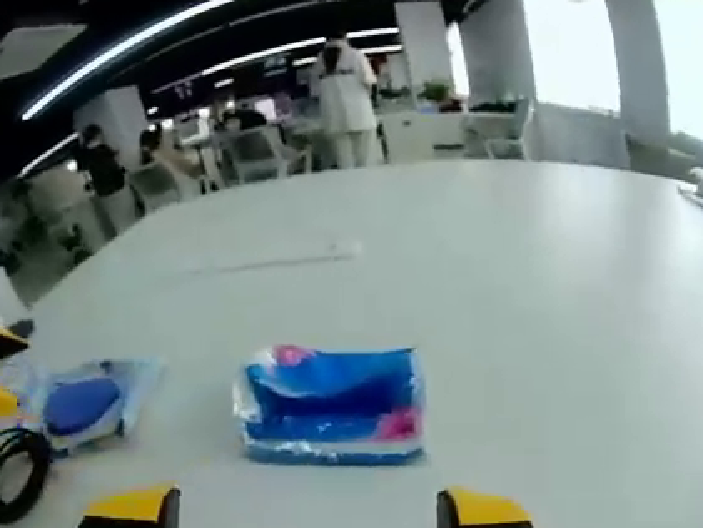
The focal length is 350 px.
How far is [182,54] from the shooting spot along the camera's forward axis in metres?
4.136

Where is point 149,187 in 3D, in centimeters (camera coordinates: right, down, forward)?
(-162.3, -69.5, 253.9)

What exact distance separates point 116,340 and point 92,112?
16.677 feet

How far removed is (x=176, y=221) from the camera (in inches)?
33.96

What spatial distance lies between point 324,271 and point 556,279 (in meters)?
0.293

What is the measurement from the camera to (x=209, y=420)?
0.817 ft

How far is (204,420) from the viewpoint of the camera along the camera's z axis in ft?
0.819

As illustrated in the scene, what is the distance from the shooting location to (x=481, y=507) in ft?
0.263

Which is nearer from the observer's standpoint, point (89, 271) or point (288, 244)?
point (288, 244)

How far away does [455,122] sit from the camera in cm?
302.1

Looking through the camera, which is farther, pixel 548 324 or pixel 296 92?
pixel 296 92

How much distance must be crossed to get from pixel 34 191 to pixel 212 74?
3003 mm

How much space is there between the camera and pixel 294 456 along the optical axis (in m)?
0.209

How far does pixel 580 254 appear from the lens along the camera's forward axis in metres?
0.423

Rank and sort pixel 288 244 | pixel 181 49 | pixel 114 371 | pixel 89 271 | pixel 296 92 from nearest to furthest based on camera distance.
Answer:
pixel 114 371
pixel 288 244
pixel 89 271
pixel 296 92
pixel 181 49

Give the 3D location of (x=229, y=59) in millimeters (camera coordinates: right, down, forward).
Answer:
(-1633, -3126, 4399)

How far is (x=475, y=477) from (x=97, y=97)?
17.961 ft

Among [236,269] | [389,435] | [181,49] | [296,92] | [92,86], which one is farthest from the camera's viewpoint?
[181,49]

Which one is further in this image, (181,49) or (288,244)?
(181,49)

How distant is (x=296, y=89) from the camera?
299.4cm

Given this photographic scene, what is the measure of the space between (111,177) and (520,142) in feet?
12.035

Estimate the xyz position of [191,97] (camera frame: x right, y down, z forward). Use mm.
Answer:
(-1524, -1765, 3052)

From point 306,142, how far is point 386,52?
2867mm
